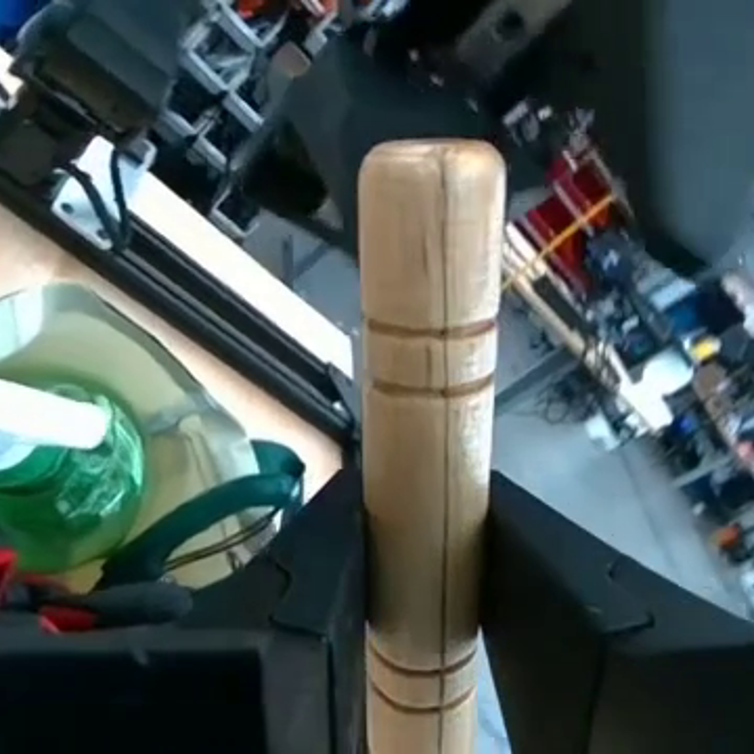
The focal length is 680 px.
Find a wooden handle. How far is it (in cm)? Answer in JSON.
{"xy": [434, 181], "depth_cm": 7.4}
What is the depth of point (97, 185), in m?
0.53
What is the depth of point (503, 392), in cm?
318.4
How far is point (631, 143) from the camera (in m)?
0.07
